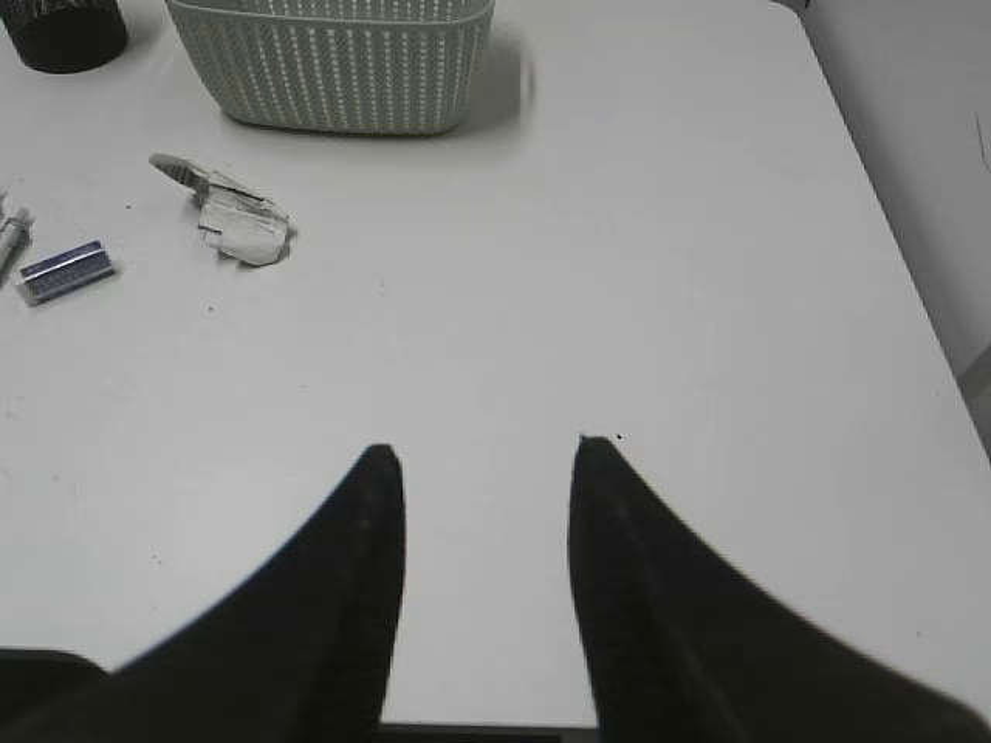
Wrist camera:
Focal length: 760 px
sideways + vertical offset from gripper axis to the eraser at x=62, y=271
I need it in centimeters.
22.5 cm left, 6.2 cm down.

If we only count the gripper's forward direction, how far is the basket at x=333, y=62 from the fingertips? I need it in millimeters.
388 mm.

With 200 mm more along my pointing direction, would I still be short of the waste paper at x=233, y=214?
Yes.

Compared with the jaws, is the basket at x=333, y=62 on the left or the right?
Left.

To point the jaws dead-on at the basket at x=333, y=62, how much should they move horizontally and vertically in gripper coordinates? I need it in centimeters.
8.7 cm left, 3.7 cm up.

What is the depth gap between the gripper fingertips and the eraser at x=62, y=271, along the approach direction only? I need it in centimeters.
29.8 cm.

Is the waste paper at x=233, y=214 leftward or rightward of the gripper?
Left.

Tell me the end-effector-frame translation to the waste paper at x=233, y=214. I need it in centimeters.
14.7 cm left, 4.5 cm down, 35.0 cm forward.

